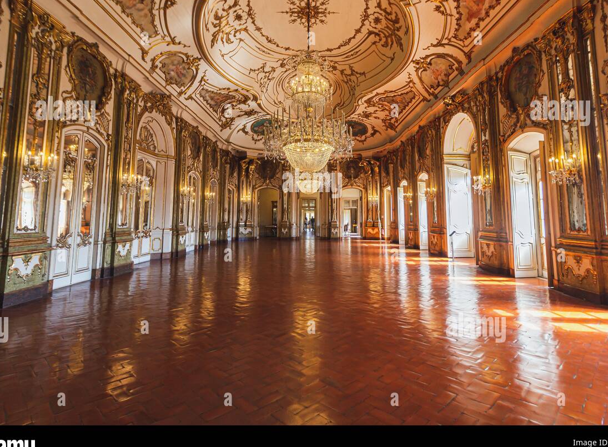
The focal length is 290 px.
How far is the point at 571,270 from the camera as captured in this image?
507 cm

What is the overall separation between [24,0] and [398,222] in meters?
14.6

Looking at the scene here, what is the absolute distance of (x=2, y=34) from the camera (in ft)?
14.5

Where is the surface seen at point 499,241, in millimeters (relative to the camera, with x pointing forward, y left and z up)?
(6962, -4705, -413)

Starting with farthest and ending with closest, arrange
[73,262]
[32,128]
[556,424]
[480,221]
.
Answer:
[480,221]
[73,262]
[32,128]
[556,424]

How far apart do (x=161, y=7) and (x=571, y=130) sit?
8.35m

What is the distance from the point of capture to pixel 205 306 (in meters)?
4.39

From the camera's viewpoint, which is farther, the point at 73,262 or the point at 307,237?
the point at 307,237

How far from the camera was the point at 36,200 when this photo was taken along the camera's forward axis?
5.06 metres

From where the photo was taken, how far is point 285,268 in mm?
7867

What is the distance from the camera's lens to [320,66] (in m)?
7.17

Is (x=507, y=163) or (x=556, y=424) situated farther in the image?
(x=507, y=163)

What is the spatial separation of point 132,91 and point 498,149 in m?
9.22

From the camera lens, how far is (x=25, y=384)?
2362 mm

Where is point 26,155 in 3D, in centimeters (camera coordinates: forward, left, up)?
(480, 442, 111)

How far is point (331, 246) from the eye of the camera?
14303mm

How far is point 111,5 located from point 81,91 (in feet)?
5.89

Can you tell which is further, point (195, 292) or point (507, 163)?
point (507, 163)

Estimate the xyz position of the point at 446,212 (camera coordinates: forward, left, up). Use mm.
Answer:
(9775, -4827, 374)

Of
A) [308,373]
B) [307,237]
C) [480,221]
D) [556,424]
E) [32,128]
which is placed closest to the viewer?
[556,424]

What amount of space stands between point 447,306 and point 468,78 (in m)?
6.53

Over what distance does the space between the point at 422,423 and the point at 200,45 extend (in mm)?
9159

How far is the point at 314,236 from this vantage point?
66.9 feet
